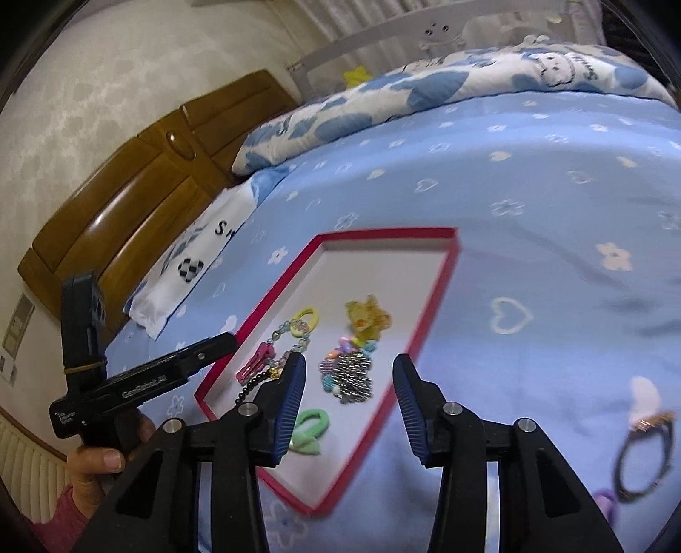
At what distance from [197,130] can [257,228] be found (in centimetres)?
82.0

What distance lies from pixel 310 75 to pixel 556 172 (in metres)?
1.635

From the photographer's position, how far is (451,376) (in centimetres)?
18.0

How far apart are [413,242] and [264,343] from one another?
0.669 ft

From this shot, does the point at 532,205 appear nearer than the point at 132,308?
Yes

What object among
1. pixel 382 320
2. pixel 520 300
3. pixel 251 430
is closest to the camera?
pixel 251 430

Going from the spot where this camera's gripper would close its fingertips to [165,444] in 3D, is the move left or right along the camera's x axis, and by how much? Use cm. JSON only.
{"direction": "left", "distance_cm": 5.5}

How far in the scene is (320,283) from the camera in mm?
339

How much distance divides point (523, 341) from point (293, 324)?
24.1 cm

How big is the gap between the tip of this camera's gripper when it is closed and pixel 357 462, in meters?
0.087

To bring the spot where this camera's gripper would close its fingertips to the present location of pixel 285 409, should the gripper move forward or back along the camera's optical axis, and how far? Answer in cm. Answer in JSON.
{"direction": "back", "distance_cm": 4.5}

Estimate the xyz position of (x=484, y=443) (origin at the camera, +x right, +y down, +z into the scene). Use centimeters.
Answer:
(4.0, 4.4, 5.8)

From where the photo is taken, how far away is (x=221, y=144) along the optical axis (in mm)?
1010

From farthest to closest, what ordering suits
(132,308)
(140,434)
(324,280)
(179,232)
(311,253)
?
(179,232)
(132,308)
(311,253)
(324,280)
(140,434)

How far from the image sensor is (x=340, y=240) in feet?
1.192

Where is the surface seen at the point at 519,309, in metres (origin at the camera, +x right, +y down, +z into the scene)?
(0.146, 0.015, 0.184)

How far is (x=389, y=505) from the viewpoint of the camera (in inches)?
5.15

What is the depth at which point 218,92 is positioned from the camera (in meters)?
0.963

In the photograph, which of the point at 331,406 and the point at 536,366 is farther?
the point at 331,406

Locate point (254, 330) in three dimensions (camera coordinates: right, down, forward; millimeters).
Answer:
(-115, 49, 317)

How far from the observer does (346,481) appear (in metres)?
0.148

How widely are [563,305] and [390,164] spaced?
43.0 cm

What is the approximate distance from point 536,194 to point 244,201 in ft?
2.447

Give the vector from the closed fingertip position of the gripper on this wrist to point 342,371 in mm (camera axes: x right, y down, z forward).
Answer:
(-3, 30, 85)

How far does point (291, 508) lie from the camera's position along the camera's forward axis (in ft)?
0.496

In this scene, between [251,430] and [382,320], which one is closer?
[251,430]

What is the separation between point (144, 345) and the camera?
0.504 metres
